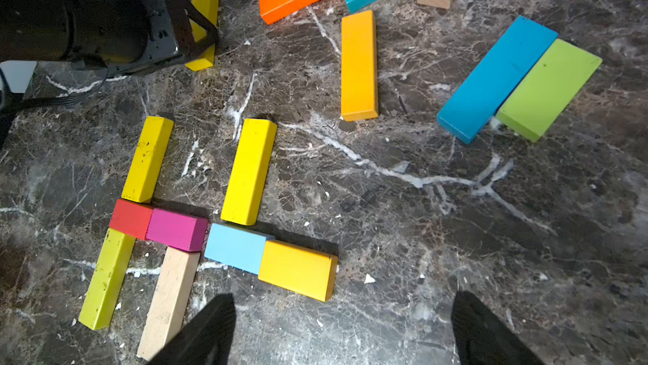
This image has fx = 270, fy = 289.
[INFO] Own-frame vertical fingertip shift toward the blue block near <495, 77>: up
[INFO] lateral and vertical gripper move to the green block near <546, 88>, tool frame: 13.7 centimeters to the right, 4.4 centimeters up
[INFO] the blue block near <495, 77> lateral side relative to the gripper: right
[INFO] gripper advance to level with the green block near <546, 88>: 11.6 centimeters
